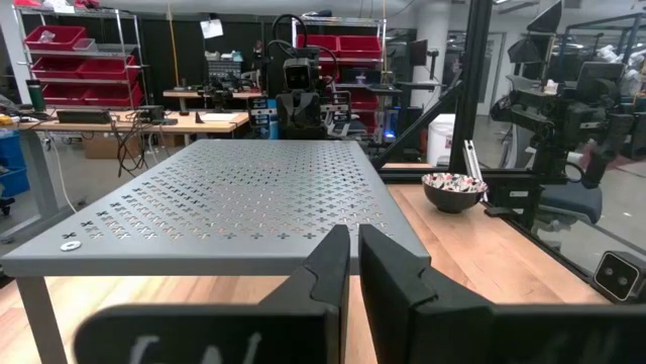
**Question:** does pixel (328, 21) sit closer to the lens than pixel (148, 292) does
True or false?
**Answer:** False.

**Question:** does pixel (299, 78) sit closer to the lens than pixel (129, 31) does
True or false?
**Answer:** True.

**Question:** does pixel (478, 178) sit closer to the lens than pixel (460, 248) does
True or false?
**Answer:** False.

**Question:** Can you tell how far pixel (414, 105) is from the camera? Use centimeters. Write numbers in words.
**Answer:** Three hundred ninety-six centimetres.

